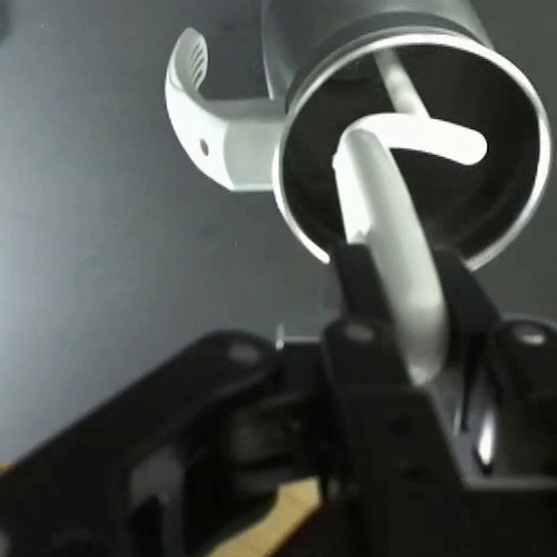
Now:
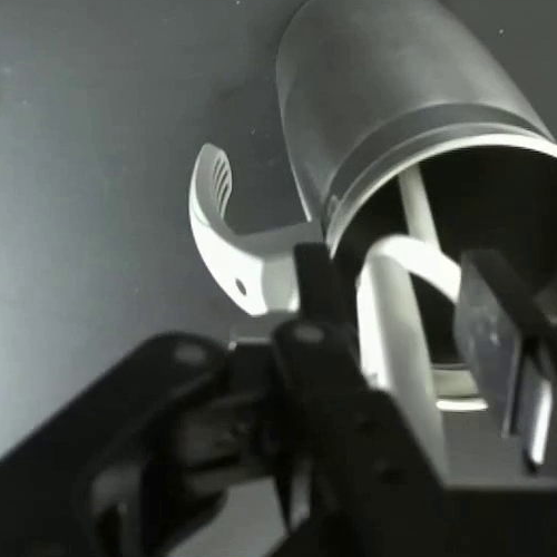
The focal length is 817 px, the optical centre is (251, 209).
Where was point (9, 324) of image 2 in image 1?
[16, 236]
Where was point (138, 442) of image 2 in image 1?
on the gripper
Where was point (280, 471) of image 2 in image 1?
on the gripper
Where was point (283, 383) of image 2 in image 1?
on the gripper
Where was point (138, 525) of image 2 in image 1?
on the gripper
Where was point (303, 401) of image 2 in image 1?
on the gripper
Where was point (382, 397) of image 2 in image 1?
on the gripper
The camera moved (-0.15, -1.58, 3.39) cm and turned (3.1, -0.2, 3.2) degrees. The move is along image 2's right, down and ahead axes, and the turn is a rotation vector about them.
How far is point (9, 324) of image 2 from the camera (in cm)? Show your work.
In image 1: (16, 236)
Lens distortion: small
Without the rotation = (16, 236) rotated by (-3.1, 0.2, -3.2) degrees = (21, 293)
Shift in y = 293 − 324 = -31 px
Pixels from centre = 293 − 209 = 84 px
Depth = (focal length × move down − pixels from centre × move ahead) / shift = (817 × (-1.58) − 84 × 3.39) / (-31) = (-1290.86 − 284.76) / (-31) = -1575.62 / (-31) = 50.8 cm
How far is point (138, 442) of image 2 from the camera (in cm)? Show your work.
In image 1: it moves with the camera, so can't triangulate
Estimated depth ≈ 10.1 cm
